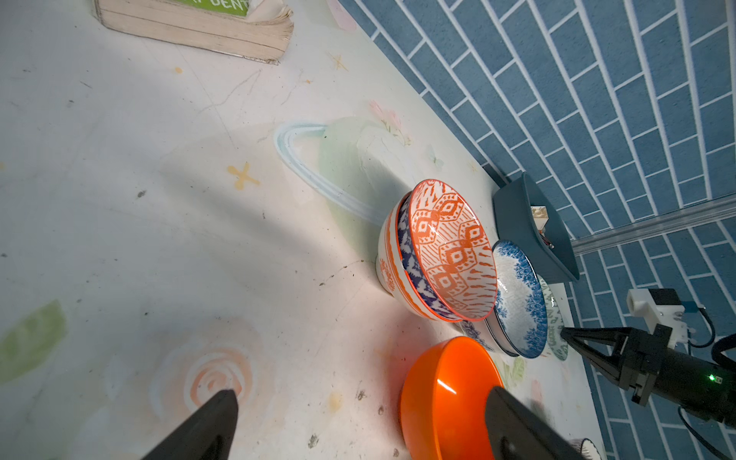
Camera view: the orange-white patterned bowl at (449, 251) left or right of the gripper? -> Hmm, right.
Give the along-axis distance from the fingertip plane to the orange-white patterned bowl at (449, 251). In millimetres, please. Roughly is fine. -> 175 millimeters ahead.
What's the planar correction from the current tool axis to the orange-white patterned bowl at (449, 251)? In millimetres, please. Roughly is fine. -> The gripper should go 94 millimeters right and 39 millimeters down.
